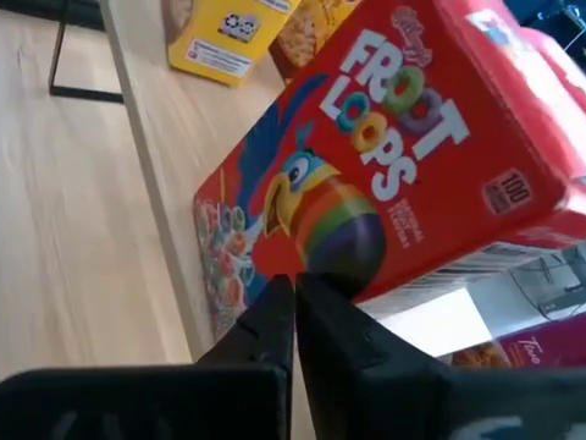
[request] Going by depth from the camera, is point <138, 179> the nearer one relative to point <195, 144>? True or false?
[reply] false
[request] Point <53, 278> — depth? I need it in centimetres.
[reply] about 26.0 centimetres
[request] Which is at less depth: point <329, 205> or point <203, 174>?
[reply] point <329, 205>
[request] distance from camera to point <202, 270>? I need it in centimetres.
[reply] about 16.0 centimetres
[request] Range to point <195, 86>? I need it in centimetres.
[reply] about 21.4 centimetres
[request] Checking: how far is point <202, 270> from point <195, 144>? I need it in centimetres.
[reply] about 6.7 centimetres
